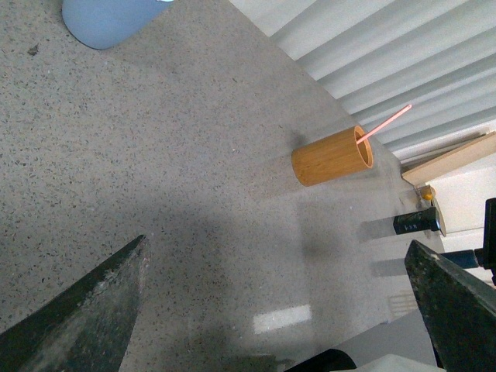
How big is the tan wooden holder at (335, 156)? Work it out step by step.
Physical size ≈ 14.2 cm
Edges: (295, 173), (369, 144)
Size in pixels = sqrt((369 - 295)^2 + (173 - 144)^2) = 79 px
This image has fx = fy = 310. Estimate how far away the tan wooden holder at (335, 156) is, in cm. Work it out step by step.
Distance = focal length * physical size / size in pixels = 310 * 14.2 / 79 = 55.7 cm
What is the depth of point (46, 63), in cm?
27.3
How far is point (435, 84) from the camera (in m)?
0.878
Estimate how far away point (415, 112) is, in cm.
102.5
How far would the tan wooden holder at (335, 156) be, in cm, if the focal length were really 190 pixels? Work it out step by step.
Distance = focal length * physical size / size in pixels = 190 * 14.2 / 79 = 34.2 cm
